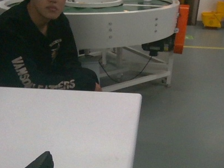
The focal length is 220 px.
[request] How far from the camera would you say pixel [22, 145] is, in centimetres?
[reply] The camera is 48.8 cm from pixel [22, 145].
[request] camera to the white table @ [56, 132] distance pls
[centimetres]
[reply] I'd estimate 52.6 cm.
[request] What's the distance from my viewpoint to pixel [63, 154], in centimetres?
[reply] It's 45.6 cm away.
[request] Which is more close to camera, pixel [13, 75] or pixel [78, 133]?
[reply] That's pixel [78, 133].
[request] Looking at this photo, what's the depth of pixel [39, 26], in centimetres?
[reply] That's 114.6 cm.
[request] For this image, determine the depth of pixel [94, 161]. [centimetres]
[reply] 43.1 cm or so.
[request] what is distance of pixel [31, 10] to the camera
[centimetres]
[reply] Somewhere near 108.5 cm.
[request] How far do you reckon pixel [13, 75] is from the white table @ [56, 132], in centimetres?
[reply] 65.6 cm or so.
